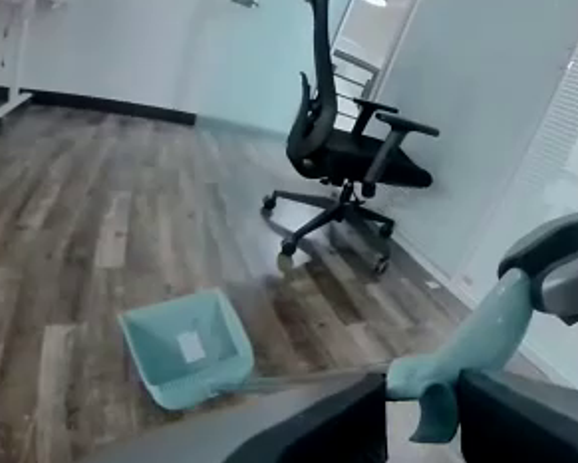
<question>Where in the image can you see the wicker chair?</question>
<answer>wicker chair not visible</answer>
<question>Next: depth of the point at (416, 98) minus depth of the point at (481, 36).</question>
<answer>approx. 0.40 m</answer>
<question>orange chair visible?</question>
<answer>no</answer>
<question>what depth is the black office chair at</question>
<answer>approx. 1.18 m</answer>
